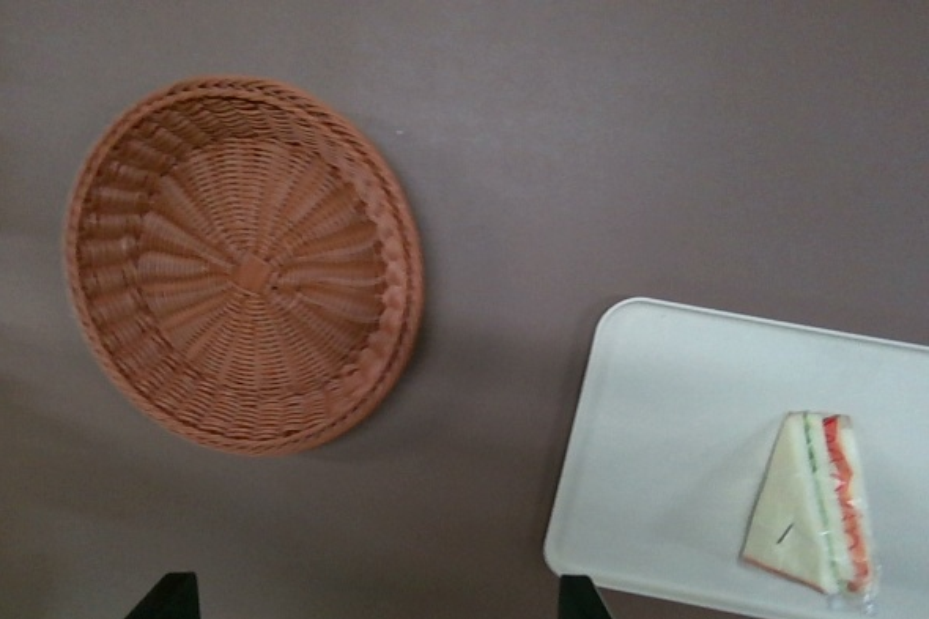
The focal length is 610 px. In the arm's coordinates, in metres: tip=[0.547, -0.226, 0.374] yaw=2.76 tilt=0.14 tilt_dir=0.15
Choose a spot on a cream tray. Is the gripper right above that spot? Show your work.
Cream tray: at (662, 459)
Where the gripper would land: (465, 345)
Error right in the picture: about 0.170 m
Error up in the picture: about -0.100 m
Picture right, in the arm's axes = (cos(yaw), sin(yaw)) = (cos(2.76), sin(2.76)) = (-0.928, 0.372)
Picture up, in the arm's axes = (-sin(yaw), cos(yaw)) = (-0.372, -0.928)
Move = error right * picture right + error up * picture up = 0.170 * (-0.928, 0.372) + (-0.100) * (-0.372, -0.928) = (-0.121, 0.156) m
Target = tip + move = (0.547, -0.226) + (-0.121, 0.156) = (0.426, -0.070) m
Distance to move = sqrt((-0.121)^2 + 0.156^2) = 0.197 m
Lined up (within 0.02 m)? 0.197 >= 0.02, so no
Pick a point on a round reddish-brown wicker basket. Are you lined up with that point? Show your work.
Round reddish-brown wicker basket: at (243, 263)
Where the gripper would land: (465, 345)
Error right in the picture: about -0.186 m
Error up in the picture: about 0.069 m
Picture right, in the arm's axes = (cos(yaw), sin(yaw)) = (cos(2.76), sin(2.76)) = (-0.928, 0.372)
Picture up, in the arm's axes = (-sin(yaw), cos(yaw)) = (-0.372, -0.928)
Move = error right * picture right + error up * picture up = -0.186 * (-0.928, 0.372) + 0.069 * (-0.372, -0.928) = (0.147, -0.133) m
Target = tip + move = (0.547, -0.226) + (0.147, -0.133) = (0.694, -0.359) m
Distance to move = sqrt(0.147^2 + (-0.133)^2) = 0.198 m
Lined up (within 0.02 m)? 0.198 >= 0.02, so no
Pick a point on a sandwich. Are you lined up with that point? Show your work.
Sandwich: at (817, 504)
Where the gripper would land: (465, 345)
Error right in the picture: about 0.274 m
Error up in the picture: about -0.112 m
Picture right, in the arm's axes = (cos(yaw), sin(yaw)) = (cos(2.76), sin(2.76)) = (-0.928, 0.372)
Picture up, in the arm's axes = (-sin(yaw), cos(yaw)) = (-0.372, -0.928)
Move = error right * picture right + error up * picture up = 0.274 * (-0.928, 0.372) + (-0.112) * (-0.372, -0.928) = (-0.213, 0.206) m
Target = tip + move = (0.547, -0.226) + (-0.213, 0.206) = (0.334, -0.020) m
Distance to move = sqrt((-0.213)^2 + 0.206^2) = 0.296 m
Lined up (within 0.02 m)? 0.296 >= 0.02, so no
